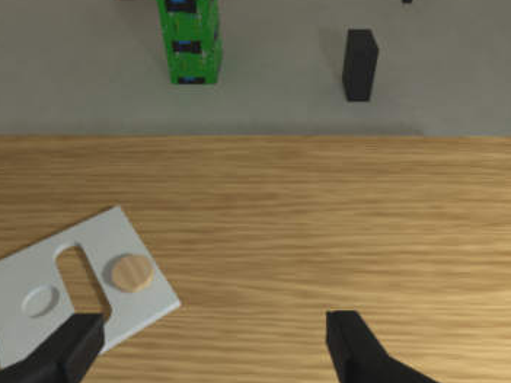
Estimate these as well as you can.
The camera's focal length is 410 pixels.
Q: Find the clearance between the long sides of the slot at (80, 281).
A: 4.1 cm.
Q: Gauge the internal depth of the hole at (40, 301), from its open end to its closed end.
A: 0.8 cm.
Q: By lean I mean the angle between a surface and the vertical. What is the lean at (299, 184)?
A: 90°.
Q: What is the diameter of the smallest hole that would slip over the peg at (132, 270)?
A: 5.4 cm.
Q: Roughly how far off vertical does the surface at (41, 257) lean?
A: 90°.
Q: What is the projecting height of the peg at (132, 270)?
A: 1.1 cm.
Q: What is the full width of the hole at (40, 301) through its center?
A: 4.7 cm.
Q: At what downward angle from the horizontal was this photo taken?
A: 45°.
